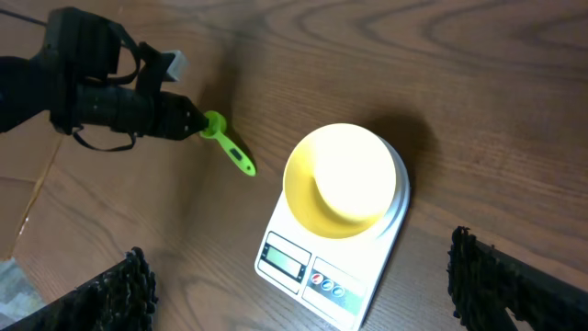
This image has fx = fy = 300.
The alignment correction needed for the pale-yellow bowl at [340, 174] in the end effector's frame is 5cm to the right and 8cm down.
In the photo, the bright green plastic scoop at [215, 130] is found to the left of the gripper.
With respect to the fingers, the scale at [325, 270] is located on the right.
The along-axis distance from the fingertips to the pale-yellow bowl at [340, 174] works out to 23cm.
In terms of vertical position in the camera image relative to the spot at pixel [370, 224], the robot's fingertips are further down.
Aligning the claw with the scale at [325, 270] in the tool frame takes 4cm to the right and 19cm down.
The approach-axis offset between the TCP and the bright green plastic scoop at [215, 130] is 39cm.
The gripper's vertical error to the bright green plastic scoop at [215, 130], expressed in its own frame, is 8cm down.
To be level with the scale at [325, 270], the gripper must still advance 19cm.
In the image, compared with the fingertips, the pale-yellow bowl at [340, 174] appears higher.
